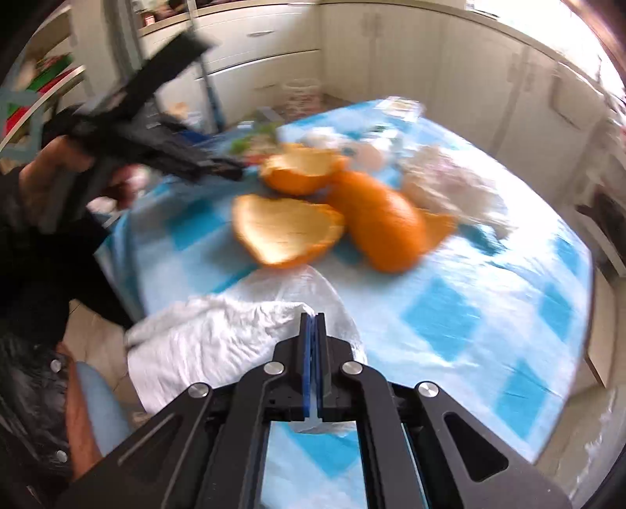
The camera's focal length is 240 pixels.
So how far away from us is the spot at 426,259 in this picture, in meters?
Roughly 0.197 m.

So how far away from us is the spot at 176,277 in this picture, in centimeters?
Roughly 18.9 cm.

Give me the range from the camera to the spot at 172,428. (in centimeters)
Roughly 4.9 cm.

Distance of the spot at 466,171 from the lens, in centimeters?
Roughly 20.6 cm.

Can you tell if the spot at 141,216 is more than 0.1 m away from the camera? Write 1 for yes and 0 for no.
1

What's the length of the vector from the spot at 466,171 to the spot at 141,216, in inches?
Roughly 14.7 in.

